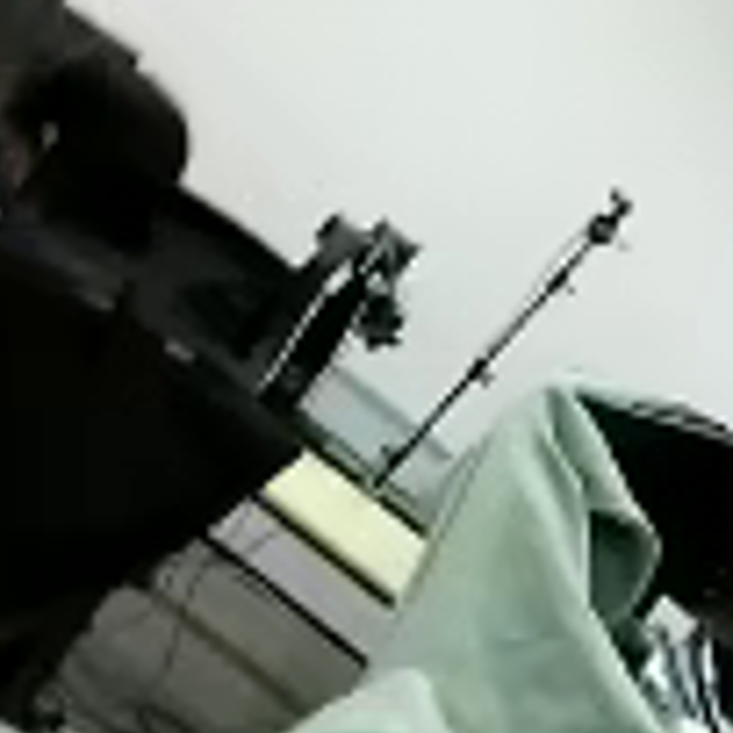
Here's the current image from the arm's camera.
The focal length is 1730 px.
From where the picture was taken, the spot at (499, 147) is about 3.768 metres away.
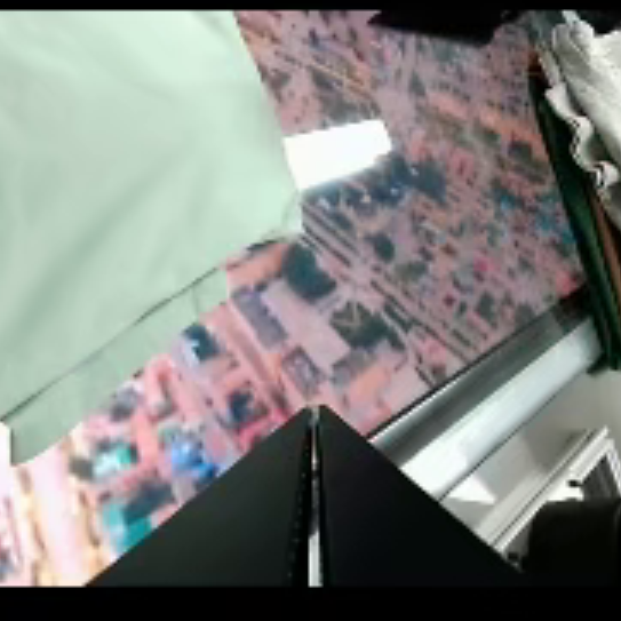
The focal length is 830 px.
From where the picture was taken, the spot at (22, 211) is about 0.408 metres away.
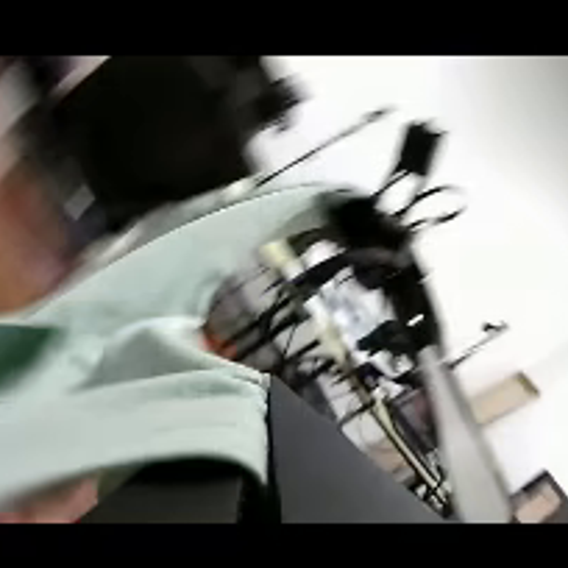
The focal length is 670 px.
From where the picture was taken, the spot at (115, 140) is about 1.605 metres away.
